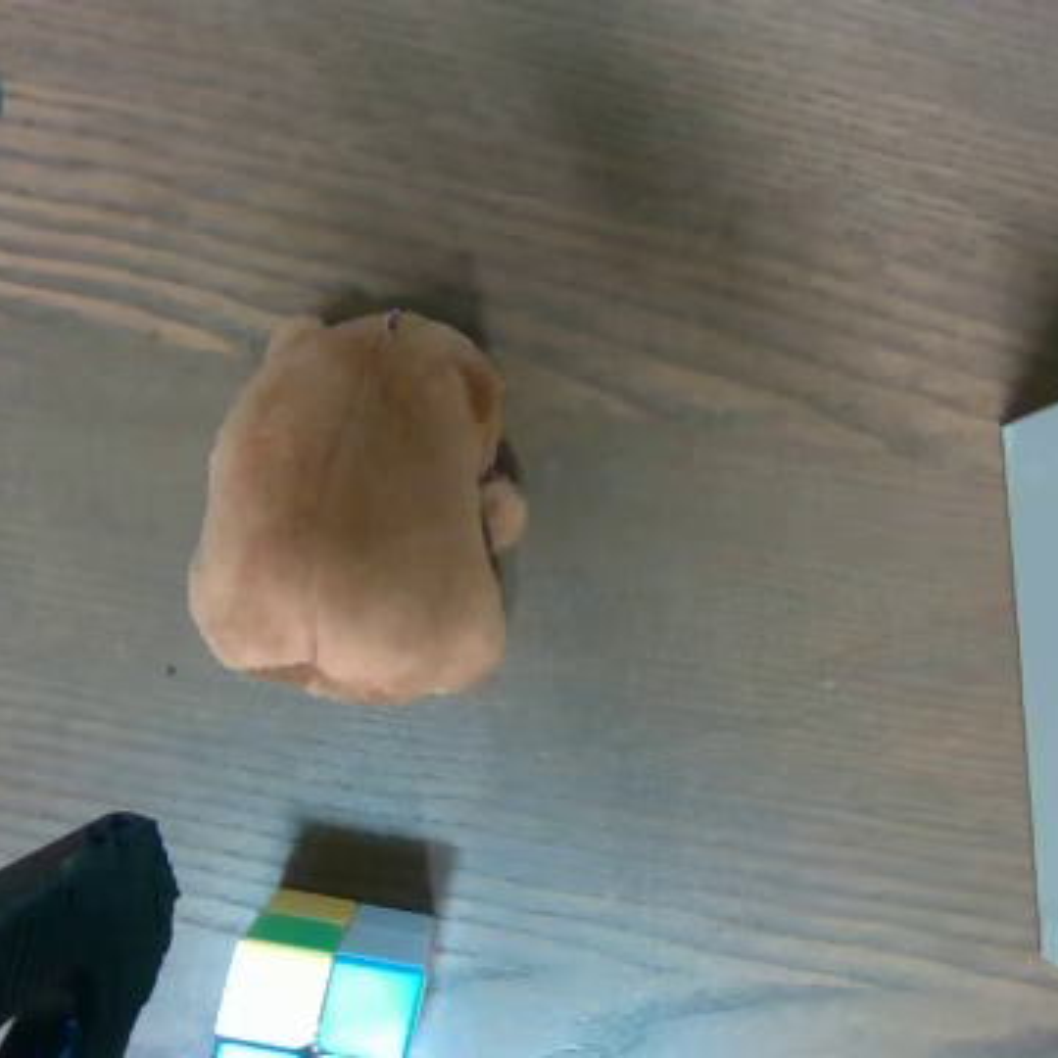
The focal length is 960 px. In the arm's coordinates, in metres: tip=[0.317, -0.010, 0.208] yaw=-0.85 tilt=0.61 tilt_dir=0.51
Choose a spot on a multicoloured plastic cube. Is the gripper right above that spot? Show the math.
Multicoloured plastic cube: pixel (327, 974)
Going straight down, the gripper lands at: (503, 725)
Offset right in the image ≈ -0.047 m
Offset up in the image ≈ -0.063 m
Image right, in the arm's axes = (cos(yaw), sin(yaw)) = (cos(-0.85), sin(-0.85)) = (0.660, -0.751)
Image up, in the arm's axes = (-sin(yaw), cos(yaw)) = (0.751, 0.660)
Move = offset right * image right + offset up * image up = -0.047 * (0.660, -0.751) + (-0.063) * (0.751, 0.660) = (-0.078, -0.006) m
Target = tip + move = (0.317, -0.010) + (-0.078, -0.006) = (0.239, -0.016) m
Distance to move = sqrt((-0.078)^2 + (-0.006)^2) = 0.078 m
Lined up (within 0.02 m)? 0.078 >= 0.02, so no
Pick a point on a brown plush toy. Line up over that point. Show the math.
Brown plush toy: pixel (368, 509)
Going straight down, the gripper lands at: (503, 725)
Offset right in the image ≈ -0.038 m
Offset up in the image ≈ 0.057 m
Image right, in the arm's axes = (cos(yaw), sin(yaw)) = (cos(-0.85), sin(-0.85)) = (0.660, -0.751)
Image up, in the arm's axes = (-sin(yaw), cos(yaw)) = (0.751, 0.660)
Move = offset right * image right + offset up * image up = -0.038 * (0.660, -0.751) + 0.057 * (0.751, 0.660) = (0.018, 0.066) m
Target = tip + move = (0.317, -0.010) + (0.018, 0.066) = (0.335, 0.056) m
Distance to move = sqrt(0.018^2 + 0.066^2) = 0.068 m
Lined up to begin with (within 0.02 m)? 0.068 >= 0.02, so no
